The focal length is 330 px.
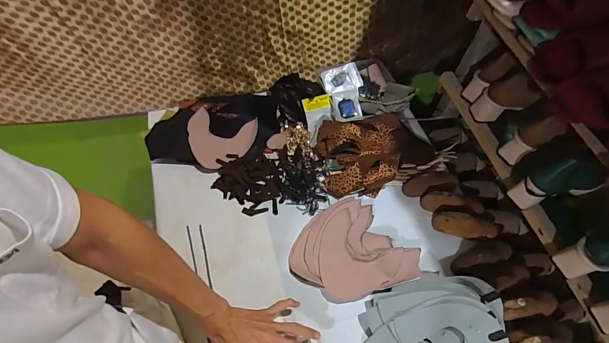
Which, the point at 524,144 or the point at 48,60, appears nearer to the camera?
the point at 524,144

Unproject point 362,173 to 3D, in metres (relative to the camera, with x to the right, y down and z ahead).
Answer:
(0.128, 0.005, 0.724)

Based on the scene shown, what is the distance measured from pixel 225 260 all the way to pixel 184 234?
0.360 feet

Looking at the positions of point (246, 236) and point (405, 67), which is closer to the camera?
point (246, 236)

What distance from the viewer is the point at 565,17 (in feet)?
1.627

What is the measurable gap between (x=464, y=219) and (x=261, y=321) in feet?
1.520

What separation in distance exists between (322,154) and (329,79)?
226 millimetres

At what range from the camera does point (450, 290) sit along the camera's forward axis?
591 mm

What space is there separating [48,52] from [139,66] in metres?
0.195

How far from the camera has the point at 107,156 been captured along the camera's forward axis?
3.526ft

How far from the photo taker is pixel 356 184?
730 millimetres

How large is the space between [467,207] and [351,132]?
0.308 m

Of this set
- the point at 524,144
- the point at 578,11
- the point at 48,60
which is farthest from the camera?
the point at 48,60

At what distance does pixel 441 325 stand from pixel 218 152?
0.580m

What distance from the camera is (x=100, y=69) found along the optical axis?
0.851 m

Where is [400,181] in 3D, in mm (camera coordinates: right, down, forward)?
(225, 24, 761)

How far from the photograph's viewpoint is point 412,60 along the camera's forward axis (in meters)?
1.051

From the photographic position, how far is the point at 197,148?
0.774 m

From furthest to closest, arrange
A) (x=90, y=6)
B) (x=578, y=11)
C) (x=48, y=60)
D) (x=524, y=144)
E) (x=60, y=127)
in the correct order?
1. (x=60, y=127)
2. (x=48, y=60)
3. (x=90, y=6)
4. (x=524, y=144)
5. (x=578, y=11)

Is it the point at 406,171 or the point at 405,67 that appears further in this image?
the point at 405,67

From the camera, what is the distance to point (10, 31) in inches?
28.32

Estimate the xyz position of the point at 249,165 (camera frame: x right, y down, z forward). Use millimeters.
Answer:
(-130, -13, 764)

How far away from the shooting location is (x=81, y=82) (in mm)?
868
